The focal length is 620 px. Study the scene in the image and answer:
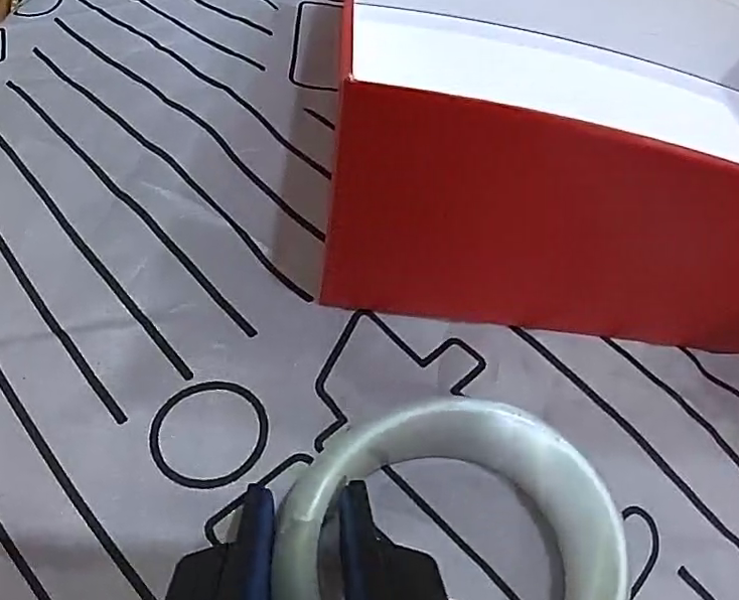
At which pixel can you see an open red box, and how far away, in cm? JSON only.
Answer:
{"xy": [606, 230], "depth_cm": 13.7}

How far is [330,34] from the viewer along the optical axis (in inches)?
9.47

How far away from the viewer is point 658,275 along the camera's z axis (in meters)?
0.15

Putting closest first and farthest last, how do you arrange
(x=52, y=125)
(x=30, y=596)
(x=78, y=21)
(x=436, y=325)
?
(x=30, y=596), (x=436, y=325), (x=52, y=125), (x=78, y=21)

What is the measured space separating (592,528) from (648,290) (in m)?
0.06

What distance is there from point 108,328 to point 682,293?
0.15 metres

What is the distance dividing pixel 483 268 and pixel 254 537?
84 millimetres

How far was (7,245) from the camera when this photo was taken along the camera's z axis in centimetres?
15.3

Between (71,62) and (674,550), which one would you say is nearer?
(674,550)

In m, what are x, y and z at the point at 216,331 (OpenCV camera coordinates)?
(-0.037, 0.008, 0.148)

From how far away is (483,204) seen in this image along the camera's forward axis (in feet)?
0.44

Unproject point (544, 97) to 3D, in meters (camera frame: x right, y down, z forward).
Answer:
(0.072, -0.083, 0.237)

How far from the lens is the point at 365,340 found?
0.504ft

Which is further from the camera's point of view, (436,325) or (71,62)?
(71,62)

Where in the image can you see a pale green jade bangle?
(516, 491)

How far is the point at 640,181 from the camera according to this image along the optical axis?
125 mm

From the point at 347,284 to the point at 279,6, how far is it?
0.538ft

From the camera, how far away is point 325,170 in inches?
7.42

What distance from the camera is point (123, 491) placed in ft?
0.39
